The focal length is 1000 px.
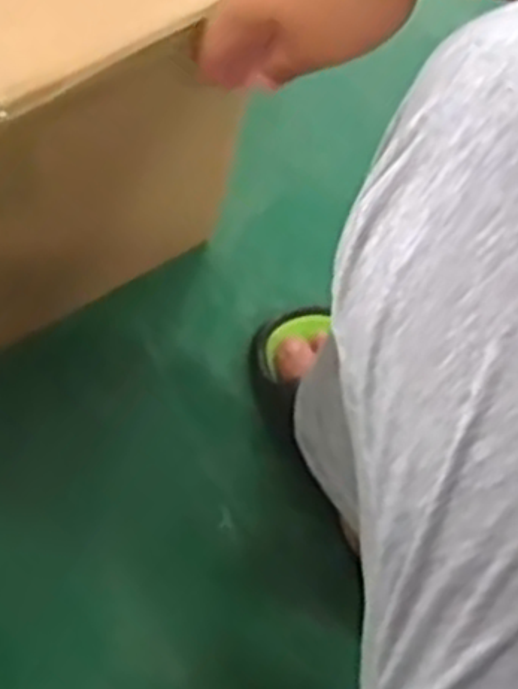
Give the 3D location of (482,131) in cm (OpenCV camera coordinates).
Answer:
(7.6, -7.4, 35.4)

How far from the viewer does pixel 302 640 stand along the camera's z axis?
2.464 feet

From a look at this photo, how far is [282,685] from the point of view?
74.2cm

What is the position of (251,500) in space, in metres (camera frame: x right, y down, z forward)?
(-0.007, 0.118, 0.782)

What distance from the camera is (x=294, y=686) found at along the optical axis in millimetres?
741

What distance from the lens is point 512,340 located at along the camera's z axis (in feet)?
1.167

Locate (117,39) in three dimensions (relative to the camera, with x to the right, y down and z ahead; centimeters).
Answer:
(-7.0, -15.3, 48.8)

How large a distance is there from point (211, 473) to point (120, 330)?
0.135 metres

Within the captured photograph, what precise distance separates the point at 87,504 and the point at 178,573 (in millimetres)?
87

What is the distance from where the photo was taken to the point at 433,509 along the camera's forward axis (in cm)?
39.0

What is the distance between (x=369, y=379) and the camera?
1.334ft

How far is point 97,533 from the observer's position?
77.7 cm

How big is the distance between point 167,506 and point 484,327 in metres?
0.469

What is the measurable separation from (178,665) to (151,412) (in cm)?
18.9

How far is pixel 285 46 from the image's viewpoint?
17.75 inches

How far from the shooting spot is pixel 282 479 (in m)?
0.783

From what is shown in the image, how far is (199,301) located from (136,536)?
0.194 meters

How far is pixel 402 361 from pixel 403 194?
6.3 cm
